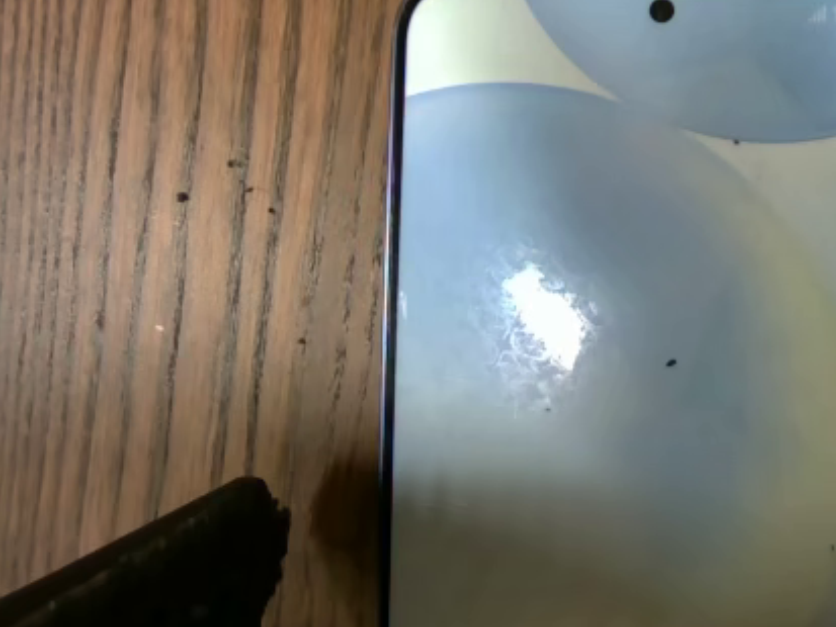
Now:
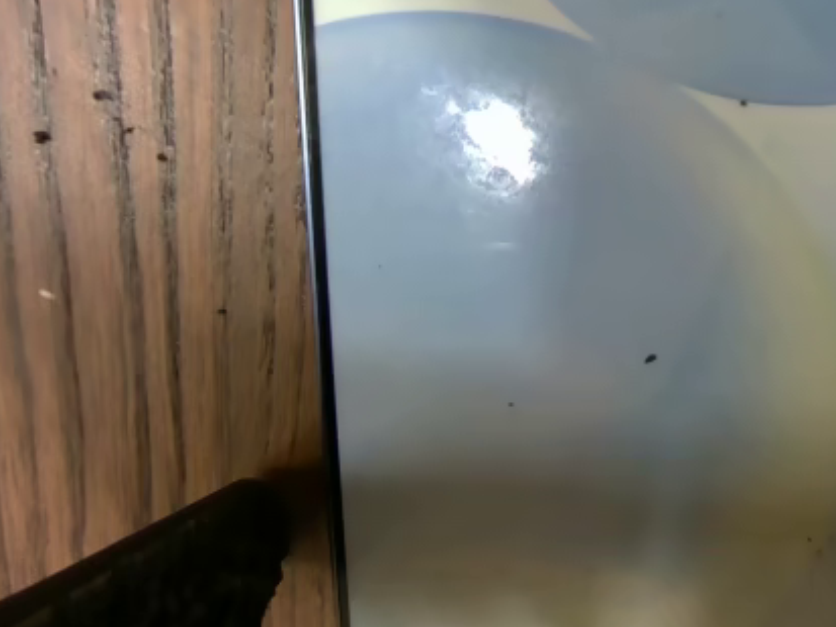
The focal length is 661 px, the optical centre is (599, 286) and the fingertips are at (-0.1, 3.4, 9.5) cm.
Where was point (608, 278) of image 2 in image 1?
[624, 292]
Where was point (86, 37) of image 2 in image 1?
[229, 121]
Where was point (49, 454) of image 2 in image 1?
[133, 479]
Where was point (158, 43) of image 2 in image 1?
[282, 124]
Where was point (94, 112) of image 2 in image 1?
[225, 176]
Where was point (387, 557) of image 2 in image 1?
[426, 565]
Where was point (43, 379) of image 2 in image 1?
[142, 405]
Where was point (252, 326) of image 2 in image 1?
[326, 354]
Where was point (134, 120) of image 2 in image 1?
[255, 182]
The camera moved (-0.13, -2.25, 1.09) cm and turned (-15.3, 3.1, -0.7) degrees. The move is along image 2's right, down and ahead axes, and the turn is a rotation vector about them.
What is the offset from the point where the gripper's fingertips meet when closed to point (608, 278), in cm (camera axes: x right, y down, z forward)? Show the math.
Match in image 1: (624, 292)
Lens distortion: small
With the camera's turn undone = (624, 292) rotated by (15.3, -3.1, 0.7) degrees = (589, 112)
Parallax in y = 112 − 278 = -166 px
Pixels from centre = 112 − 286 = -174 px
Depth = (focal length × move down − pixels from centre × move ahead) ÷ parallax = (661 × (-2.25) − (-174) × 1.09) ÷ (-166) = (-1487.25 − (-189.66)) ÷ (-166) = -1297.59 ÷ (-166) = 7.8 cm
Right of the camera = (x − centre x) × depth ÷ focal length = (608 − 599) × 7.8 ÷ 661 = 0.1 cm
Down from the camera = (y − centre y) × depth ÷ focal length = (278 − 286) × 7.8 ÷ 661 = -0.1 cm
From the fingertips = (right, down, depth) − fingertips = (0.1, -0.1, 7.8) − (-0.1, 3.4, 9.5) = (0.2, -3.5, -1.7) cm
Between the fingers? no
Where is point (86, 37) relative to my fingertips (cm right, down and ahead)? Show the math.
Match in image 1: (229, 121)
Lens distortion: small
With the camera's turn undone = (229, 121) rotated by (15.3, -3.1, 0.7) degrees = (137, -101)
Parallax in y = -101 − 37 = -138 px
Pixels from centre = -101 − 286 = -387 px
Depth = (focal length × move down − pixels from centre × move ahead) ÷ parallax = (661 × (-2.25) − (-387) × 1.09) ÷ (-138) = (-1487.25 − (-421.83)) ÷ (-138) = -1065.42 ÷ (-138) = 7.7 cm
Right of the camera = (x − centre x) × depth ÷ focal length = (86 − 599) × 7.7 ÷ 661 = -6.0 cm
Down from the camera = (y − centre y) × depth ÷ focal length = (37 − 286) × 7.7 ÷ 661 = -2.9 cm
From the fingertips = (right, down, depth) − fingertips = (-6.0, -2.9, 7.7) − (-0.1, 3.4, 9.5) = (-5.9, -6.3, -1.8) cm
Between the fingers? no
